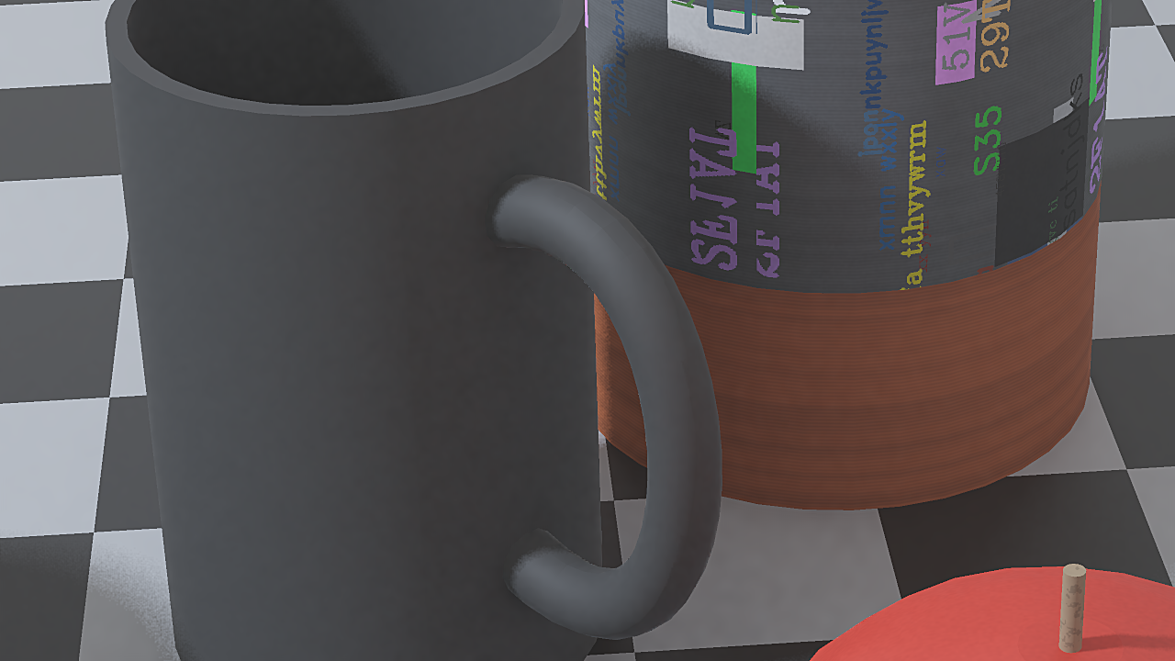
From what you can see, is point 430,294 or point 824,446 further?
point 824,446

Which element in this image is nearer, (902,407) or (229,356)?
(229,356)

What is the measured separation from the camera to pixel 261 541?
45.3cm

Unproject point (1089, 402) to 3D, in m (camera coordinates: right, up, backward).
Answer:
(0.084, -0.012, -0.543)

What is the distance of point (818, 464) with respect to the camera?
513 millimetres

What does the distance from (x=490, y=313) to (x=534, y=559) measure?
40 mm

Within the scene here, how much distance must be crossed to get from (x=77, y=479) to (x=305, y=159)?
130 millimetres

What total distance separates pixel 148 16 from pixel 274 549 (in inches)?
3.04

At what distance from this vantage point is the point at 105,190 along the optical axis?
0.620 meters

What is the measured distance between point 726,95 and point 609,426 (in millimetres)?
74

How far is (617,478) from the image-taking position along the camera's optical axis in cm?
52.7

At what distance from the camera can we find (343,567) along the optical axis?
0.452m

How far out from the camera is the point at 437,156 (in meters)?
0.422

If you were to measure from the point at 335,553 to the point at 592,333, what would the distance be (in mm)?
50

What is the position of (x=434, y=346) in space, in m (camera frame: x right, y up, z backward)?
(-0.021, -0.002, -0.436)

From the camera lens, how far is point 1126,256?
58.6 centimetres

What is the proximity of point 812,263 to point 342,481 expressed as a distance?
0.090 meters

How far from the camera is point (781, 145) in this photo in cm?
48.5

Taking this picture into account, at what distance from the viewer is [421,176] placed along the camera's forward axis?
42.3 cm

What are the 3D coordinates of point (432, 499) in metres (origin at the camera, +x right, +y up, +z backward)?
(-0.022, -0.024, -0.448)
